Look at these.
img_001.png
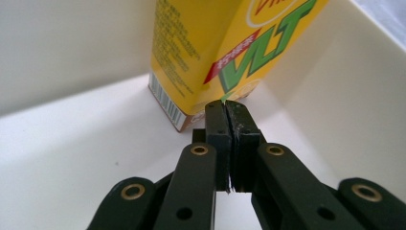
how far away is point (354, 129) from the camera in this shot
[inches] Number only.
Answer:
5.0
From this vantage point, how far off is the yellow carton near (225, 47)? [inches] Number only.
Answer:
3.0
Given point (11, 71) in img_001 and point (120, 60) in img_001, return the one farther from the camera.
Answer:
point (120, 60) in img_001
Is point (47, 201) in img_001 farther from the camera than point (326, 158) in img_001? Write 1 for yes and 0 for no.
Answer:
0
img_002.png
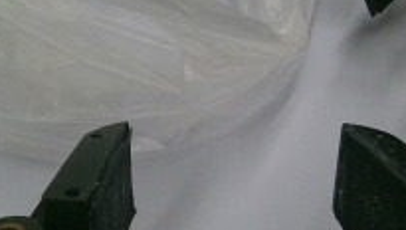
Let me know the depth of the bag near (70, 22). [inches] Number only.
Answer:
7.5
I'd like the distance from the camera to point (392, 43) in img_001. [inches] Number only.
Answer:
3.9
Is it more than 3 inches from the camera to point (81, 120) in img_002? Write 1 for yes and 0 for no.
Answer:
1
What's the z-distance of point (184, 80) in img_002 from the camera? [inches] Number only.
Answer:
7.5
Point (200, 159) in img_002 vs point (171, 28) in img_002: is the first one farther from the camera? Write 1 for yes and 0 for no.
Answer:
0
